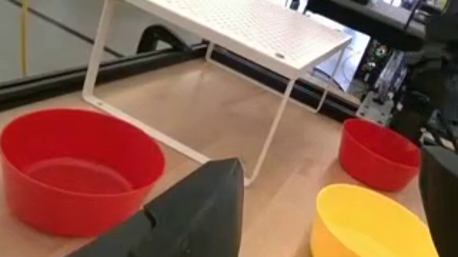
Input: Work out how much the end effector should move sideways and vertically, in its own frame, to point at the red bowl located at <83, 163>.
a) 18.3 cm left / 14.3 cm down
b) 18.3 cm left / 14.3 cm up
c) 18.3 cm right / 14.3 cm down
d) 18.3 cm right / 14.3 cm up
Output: a
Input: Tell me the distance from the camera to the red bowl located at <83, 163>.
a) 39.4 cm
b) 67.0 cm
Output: a
